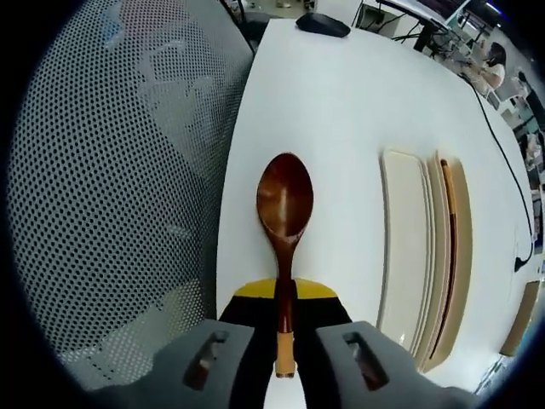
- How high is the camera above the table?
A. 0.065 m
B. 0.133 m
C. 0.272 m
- B
